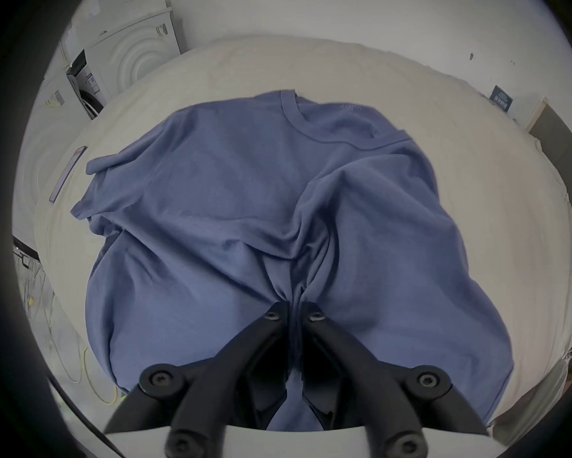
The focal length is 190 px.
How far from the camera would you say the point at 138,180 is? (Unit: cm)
About 17.2 cm.
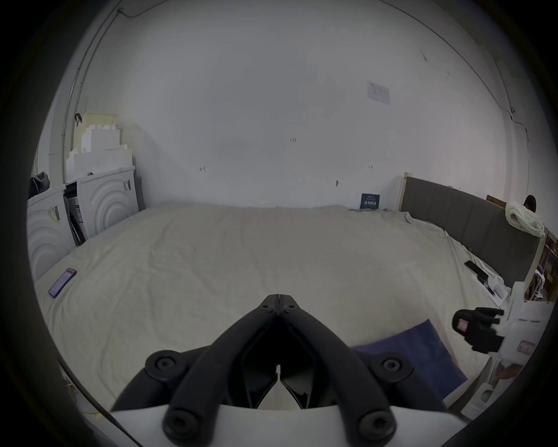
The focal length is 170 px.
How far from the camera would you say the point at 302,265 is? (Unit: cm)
About 48.8 cm.
